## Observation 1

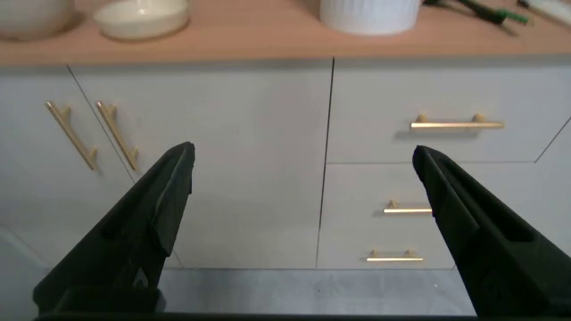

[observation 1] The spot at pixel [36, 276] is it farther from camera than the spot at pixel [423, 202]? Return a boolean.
true
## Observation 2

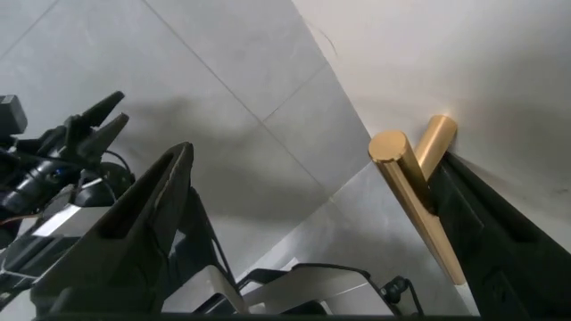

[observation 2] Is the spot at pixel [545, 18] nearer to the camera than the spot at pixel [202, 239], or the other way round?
the spot at pixel [545, 18]
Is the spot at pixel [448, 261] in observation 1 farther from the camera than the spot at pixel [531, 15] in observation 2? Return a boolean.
true
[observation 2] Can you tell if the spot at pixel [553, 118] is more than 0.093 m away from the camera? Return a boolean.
true
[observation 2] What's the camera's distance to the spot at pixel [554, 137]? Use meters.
about 0.187 m
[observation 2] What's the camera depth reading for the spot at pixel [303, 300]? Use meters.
about 0.710 m
